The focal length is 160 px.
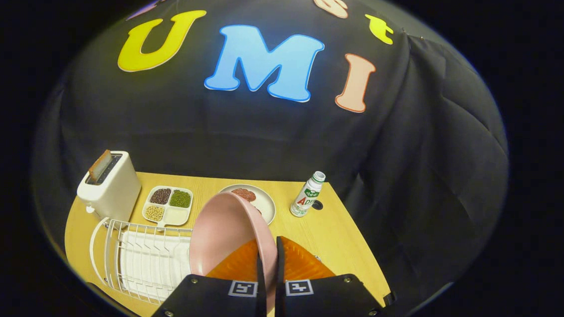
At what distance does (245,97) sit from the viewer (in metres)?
0.500

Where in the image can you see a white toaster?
[110, 186]

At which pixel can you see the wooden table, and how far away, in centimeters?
[337,232], 50.9 centimeters

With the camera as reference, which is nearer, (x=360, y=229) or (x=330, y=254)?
(x=330, y=254)

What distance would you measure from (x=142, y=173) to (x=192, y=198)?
0.293 m

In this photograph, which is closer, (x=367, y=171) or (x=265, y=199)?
(x=265, y=199)

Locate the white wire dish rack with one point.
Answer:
[139,258]

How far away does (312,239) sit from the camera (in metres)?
0.459

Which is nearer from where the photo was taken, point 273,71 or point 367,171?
point 273,71

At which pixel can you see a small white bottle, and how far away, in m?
[307,194], 0.480 m

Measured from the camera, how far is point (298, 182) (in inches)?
29.27

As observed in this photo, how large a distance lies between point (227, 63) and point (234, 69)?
0.034m

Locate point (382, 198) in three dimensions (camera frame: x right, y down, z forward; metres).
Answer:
(0.553, 0.234, 0.747)

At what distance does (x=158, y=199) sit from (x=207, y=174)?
249 millimetres

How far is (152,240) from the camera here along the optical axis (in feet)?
0.908

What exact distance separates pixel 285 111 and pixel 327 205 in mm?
457

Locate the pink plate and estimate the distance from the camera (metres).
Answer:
[225,232], 0.193 metres

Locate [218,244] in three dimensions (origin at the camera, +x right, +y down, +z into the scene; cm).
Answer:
(-8.9, 13.8, 18.7)

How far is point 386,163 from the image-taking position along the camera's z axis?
743 millimetres

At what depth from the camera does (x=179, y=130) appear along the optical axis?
0.490m

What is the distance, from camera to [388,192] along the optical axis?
0.717 m

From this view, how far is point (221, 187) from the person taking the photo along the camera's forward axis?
1.870ft
